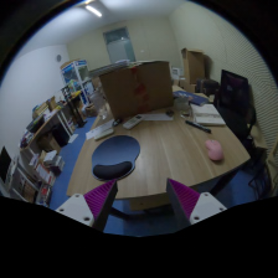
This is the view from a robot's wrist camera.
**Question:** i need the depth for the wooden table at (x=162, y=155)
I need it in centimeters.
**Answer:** 40.5 centimeters

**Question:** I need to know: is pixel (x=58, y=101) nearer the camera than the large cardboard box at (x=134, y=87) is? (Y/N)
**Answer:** N

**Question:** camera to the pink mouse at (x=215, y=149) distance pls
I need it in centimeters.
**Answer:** 31.9 centimeters

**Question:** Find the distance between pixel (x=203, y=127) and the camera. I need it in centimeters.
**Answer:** 45.2 centimeters

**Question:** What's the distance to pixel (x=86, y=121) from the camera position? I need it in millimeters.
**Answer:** 2619 millimeters

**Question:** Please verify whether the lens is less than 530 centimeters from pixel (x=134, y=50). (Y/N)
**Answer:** Y

